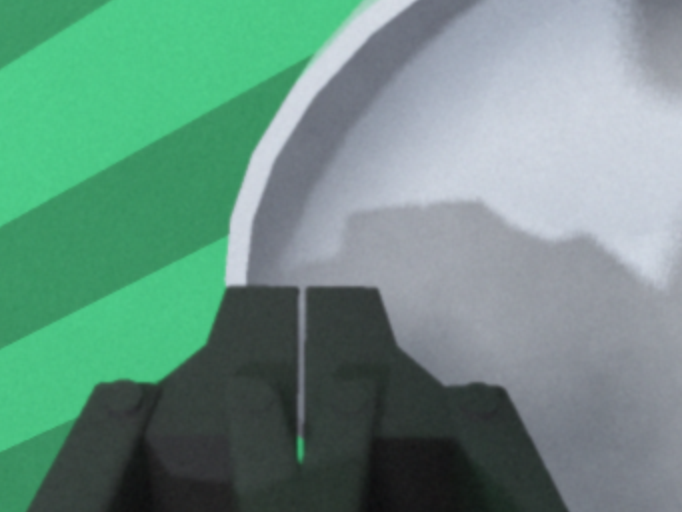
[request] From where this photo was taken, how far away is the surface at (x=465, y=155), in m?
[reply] 0.204 metres.
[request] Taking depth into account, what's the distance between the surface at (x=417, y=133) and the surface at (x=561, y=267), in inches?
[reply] 1.8 inches.
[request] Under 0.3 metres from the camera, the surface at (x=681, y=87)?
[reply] Yep.
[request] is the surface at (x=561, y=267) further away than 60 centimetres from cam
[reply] Nope.
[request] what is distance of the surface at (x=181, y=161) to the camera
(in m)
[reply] 0.209 metres.
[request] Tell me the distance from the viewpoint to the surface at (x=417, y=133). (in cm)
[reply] 19.8 centimetres.
